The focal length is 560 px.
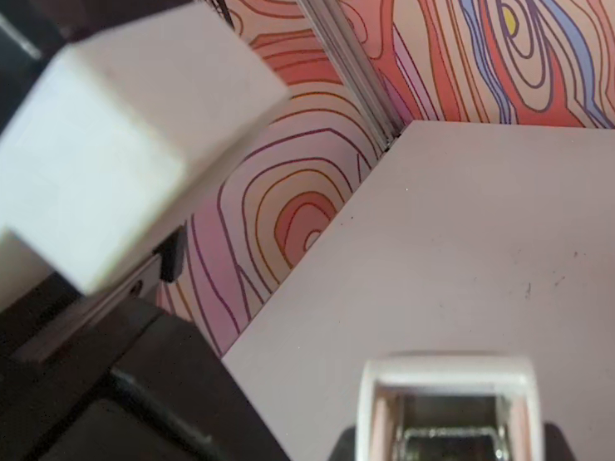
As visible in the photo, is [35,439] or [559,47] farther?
[559,47]

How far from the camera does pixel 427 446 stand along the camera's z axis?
9.7 centimetres

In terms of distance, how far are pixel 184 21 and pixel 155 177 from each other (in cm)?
2.7

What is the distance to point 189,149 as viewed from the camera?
79 millimetres

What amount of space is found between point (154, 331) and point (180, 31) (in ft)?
0.25

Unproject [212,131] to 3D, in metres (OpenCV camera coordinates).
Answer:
(-0.012, -0.013, 0.083)

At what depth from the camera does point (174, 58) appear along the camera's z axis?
0.284 feet

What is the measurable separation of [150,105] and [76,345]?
0.256 ft

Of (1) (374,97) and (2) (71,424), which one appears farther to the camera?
(1) (374,97)

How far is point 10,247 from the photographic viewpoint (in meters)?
0.10

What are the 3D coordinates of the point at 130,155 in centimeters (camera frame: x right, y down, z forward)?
(-2.1, -1.0, 7.9)

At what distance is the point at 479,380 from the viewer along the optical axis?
9.4 cm

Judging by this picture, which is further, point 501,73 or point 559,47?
point 501,73

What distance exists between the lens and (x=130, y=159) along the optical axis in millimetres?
80

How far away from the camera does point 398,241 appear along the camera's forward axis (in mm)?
644

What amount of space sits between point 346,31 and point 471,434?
2.367 ft

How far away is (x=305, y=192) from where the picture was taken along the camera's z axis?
0.79m

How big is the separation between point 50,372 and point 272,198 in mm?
632

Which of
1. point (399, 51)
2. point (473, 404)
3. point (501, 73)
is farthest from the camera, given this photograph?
point (399, 51)

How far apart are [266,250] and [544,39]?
430 millimetres

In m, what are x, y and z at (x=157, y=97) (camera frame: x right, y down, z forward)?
(-0.019, -0.017, 0.081)

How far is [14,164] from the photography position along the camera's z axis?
3.38 inches

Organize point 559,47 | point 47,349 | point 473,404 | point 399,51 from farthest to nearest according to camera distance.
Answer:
1. point 399,51
2. point 559,47
3. point 47,349
4. point 473,404
